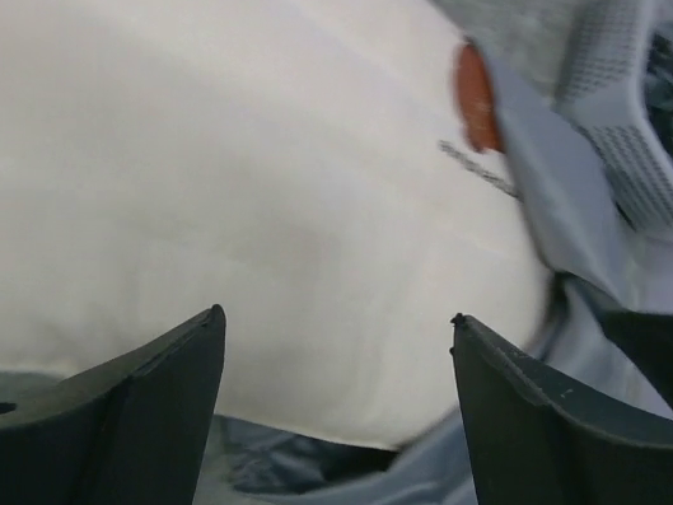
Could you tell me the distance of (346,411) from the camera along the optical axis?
0.886 ft

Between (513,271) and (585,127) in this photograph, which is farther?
(585,127)

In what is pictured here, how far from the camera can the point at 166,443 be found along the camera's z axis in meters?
0.104

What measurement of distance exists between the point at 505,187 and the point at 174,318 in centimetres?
23.1

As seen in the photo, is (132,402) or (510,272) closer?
(132,402)

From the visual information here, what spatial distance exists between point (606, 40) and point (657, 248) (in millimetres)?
370

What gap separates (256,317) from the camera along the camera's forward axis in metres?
0.236

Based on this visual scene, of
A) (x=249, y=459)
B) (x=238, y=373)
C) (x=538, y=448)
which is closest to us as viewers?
(x=538, y=448)

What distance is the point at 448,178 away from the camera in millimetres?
304

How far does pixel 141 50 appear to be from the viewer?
0.198 meters

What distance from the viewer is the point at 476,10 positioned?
0.466m

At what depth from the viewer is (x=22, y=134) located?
17.7 centimetres

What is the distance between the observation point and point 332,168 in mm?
257

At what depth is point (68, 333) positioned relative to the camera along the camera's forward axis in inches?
7.61

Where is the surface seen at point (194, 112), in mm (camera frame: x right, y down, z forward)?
(-59, -58, 212)

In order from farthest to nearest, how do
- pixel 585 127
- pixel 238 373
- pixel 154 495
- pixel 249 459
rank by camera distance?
pixel 585 127, pixel 249 459, pixel 238 373, pixel 154 495

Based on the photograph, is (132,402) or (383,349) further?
(383,349)

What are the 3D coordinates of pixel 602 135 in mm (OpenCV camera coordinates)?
(287, -126, 523)

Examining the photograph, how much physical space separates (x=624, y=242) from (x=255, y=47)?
619 millimetres

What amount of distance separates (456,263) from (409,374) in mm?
74

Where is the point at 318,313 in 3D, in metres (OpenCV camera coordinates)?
(-0.009, 0.031, 0.254)

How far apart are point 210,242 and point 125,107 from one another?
0.063m

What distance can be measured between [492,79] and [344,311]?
0.190 meters
